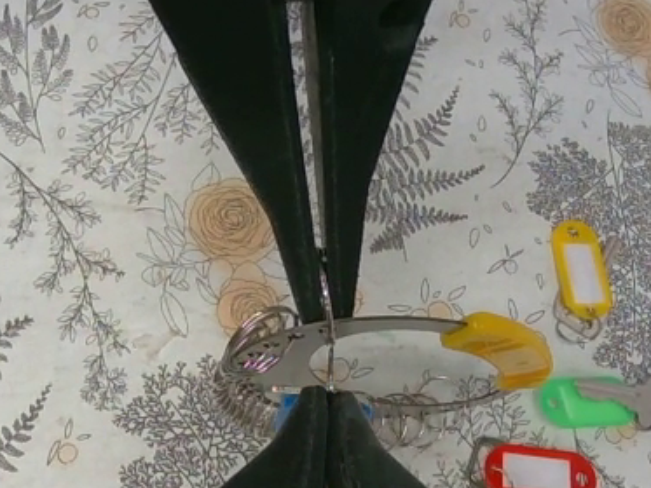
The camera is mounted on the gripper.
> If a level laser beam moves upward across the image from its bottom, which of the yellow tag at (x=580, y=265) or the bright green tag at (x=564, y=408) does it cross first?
the bright green tag
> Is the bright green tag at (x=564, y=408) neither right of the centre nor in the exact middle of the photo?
no
